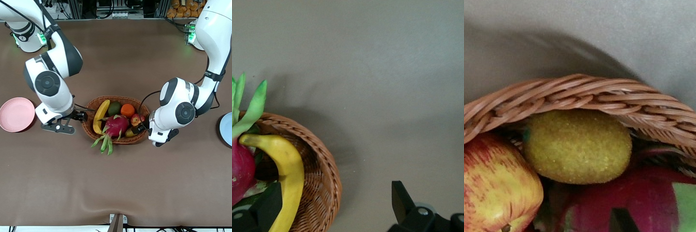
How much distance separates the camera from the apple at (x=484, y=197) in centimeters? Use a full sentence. Judging by eye, the apple at (x=484, y=197) is 17.4 centimetres from the camera.
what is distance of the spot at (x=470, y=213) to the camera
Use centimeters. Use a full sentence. The photo places the spot at (x=470, y=213) at a depth of 17.1 centimetres.
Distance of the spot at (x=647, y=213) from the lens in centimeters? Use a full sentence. From the viewpoint of this photo, the spot at (x=647, y=213) is 19.6 centimetres away.
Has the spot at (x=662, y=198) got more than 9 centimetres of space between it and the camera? Yes
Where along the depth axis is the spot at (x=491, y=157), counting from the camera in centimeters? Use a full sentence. The distance between the lens and the spot at (x=491, y=157) is 18.4 centimetres.
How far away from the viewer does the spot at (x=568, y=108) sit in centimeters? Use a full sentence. The z-distance from the camera to the spot at (x=568, y=108) is 17.5 centimetres.
